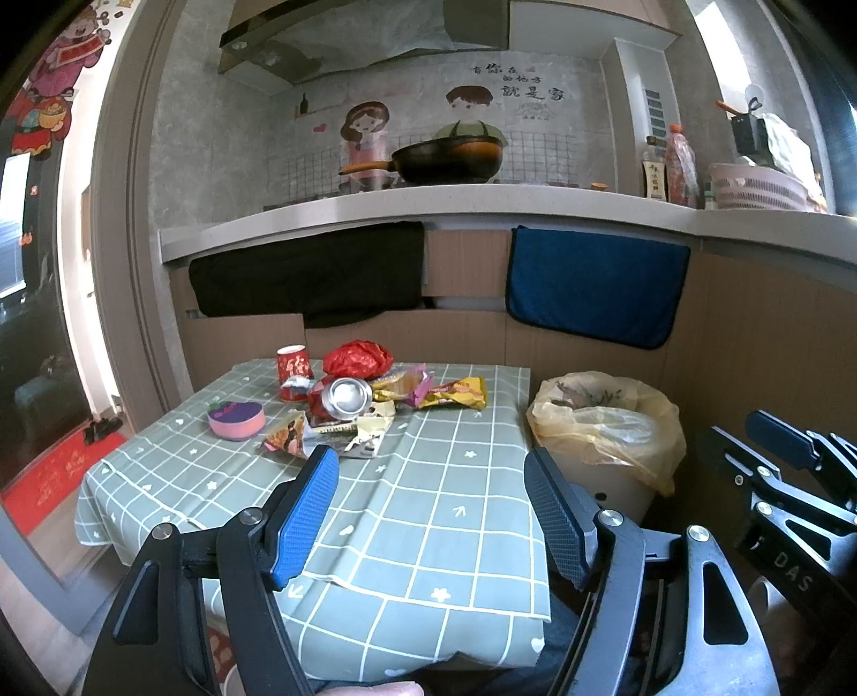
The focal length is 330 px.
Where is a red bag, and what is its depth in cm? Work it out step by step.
Pixel: (358, 358)
Endpoints: (325, 355), (392, 363)
Apparent size = √((392 - 325)² + (363 - 355)²) = 67 px
Real size ≈ 10.4 cm
Distance = focal length × real size / apparent size = 330 × 10.4 / 67 = 51.2 cm
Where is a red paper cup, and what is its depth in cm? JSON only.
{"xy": [293, 361], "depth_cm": 49.5}
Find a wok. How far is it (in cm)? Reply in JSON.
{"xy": [453, 158], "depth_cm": 67.7}
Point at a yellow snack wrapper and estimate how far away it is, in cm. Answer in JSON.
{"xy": [468, 392], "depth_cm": 49.0}
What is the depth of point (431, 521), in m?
0.281
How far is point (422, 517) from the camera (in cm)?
28.6
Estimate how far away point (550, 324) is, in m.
0.590
